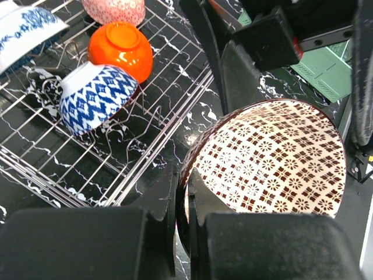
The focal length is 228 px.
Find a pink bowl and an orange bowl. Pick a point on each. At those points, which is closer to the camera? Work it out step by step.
Pink bowl: pixel (113, 9), depth: about 39.0 cm
Orange bowl: pixel (121, 49), depth: about 33.8 cm
Comparison: 33.8 < 39.0
Closer to the camera: orange bowl
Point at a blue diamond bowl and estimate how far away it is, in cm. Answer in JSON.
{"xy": [94, 102], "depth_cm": 26.4}
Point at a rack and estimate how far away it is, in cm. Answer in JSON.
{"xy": [88, 169], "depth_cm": 34.8}
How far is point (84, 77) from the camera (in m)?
0.27
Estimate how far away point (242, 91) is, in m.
0.20
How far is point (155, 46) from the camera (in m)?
0.47
